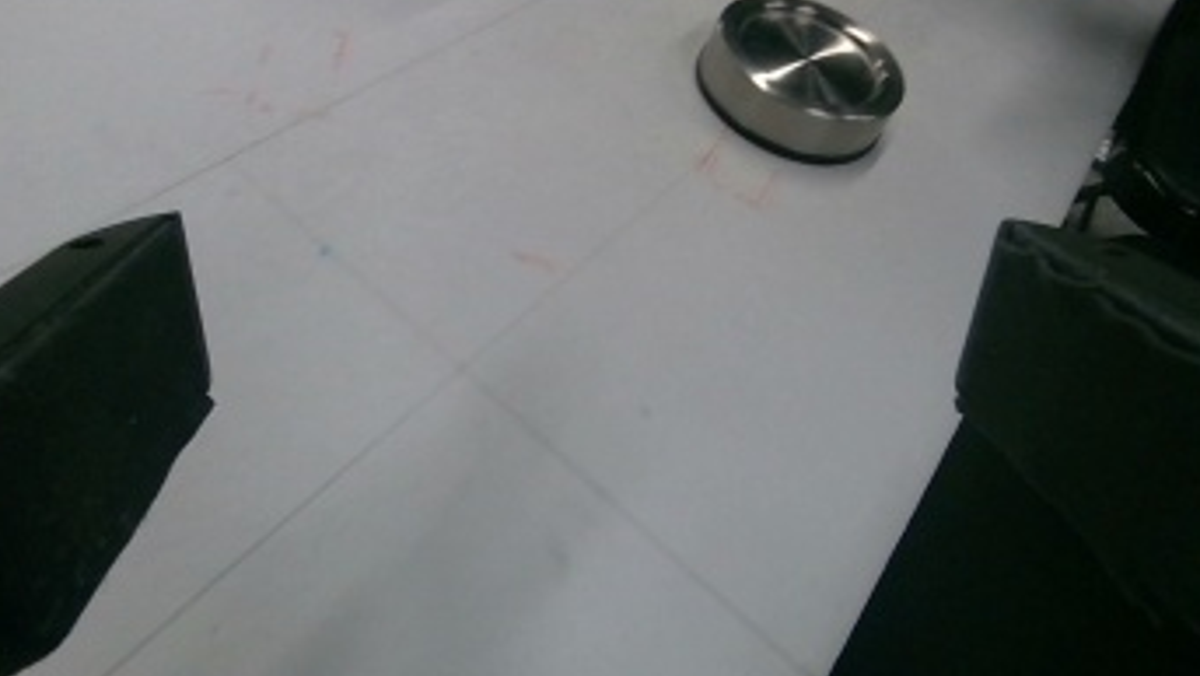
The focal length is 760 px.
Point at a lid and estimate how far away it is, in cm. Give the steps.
Location: (802, 71)
Edge pixels: (715, 31), (883, 125)
Size in pixels = √((883 − 715)² + (125 − 31)²) = 193 px
Real size ≈ 6.6 cm
Depth = focal length × real size / size in pixels = 760 × 6.6 / 193 = 26.0 cm
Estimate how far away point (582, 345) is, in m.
0.199
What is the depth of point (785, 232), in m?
0.241
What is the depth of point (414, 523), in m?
0.162
